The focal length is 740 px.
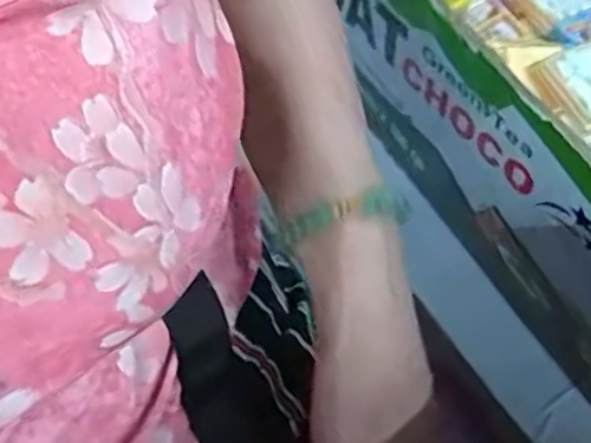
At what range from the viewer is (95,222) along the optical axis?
0.199 meters

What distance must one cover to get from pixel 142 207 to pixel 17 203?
36mm

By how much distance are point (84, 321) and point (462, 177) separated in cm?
38.3

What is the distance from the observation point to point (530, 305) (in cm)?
55.7

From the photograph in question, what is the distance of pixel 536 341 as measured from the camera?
1.913 feet

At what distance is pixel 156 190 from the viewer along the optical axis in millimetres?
214

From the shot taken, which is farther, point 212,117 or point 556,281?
point 556,281

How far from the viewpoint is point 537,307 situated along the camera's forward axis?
0.550 m

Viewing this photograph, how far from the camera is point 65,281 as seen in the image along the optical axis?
0.198 m

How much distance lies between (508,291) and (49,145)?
46.1 centimetres

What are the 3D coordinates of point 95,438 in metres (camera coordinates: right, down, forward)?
(-0.065, 0.072, 0.254)

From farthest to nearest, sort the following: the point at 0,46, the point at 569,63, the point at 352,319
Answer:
the point at 569,63 > the point at 352,319 > the point at 0,46

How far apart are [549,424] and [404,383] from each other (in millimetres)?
347

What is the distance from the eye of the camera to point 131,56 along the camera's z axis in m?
0.206

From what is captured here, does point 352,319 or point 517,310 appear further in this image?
point 517,310

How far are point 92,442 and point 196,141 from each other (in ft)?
0.352

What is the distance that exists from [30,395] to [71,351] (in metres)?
0.017

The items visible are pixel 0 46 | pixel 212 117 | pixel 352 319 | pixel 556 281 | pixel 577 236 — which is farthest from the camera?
pixel 556 281

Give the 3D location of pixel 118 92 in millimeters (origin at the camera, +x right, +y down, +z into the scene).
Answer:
(-47, -34, 204)

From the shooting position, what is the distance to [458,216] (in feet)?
1.912

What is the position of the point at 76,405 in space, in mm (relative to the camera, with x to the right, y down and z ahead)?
(-70, 59, 247)

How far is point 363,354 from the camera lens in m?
0.285

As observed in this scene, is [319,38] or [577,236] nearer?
[319,38]
